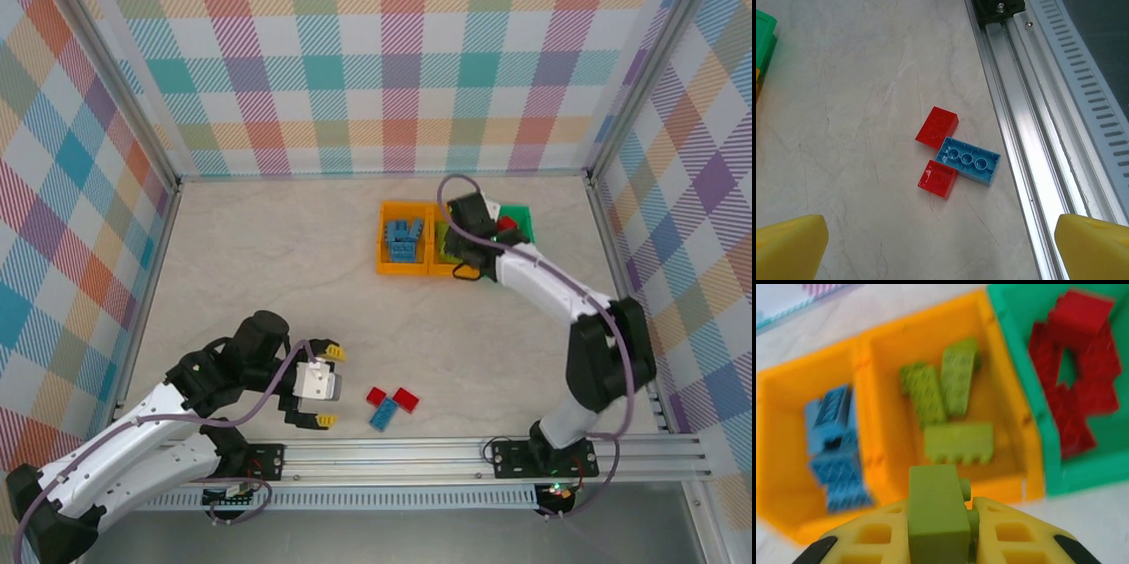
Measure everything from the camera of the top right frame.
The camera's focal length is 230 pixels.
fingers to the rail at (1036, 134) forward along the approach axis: 16.9 centimeters
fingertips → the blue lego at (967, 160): 15.8 centimeters
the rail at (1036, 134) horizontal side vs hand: right
